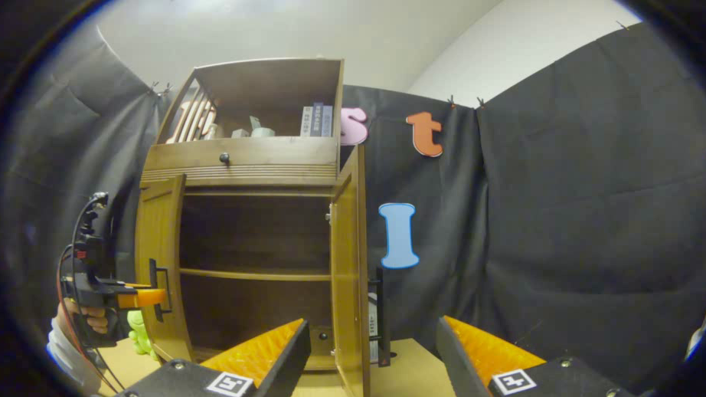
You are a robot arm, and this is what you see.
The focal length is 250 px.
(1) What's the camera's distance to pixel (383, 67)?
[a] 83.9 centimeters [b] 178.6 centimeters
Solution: b
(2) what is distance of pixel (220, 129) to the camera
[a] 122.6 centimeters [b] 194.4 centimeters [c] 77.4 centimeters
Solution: c
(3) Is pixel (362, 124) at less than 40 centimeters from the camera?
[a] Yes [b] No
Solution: b
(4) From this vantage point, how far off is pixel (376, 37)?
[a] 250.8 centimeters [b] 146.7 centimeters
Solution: b
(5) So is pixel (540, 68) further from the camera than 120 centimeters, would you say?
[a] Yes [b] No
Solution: b
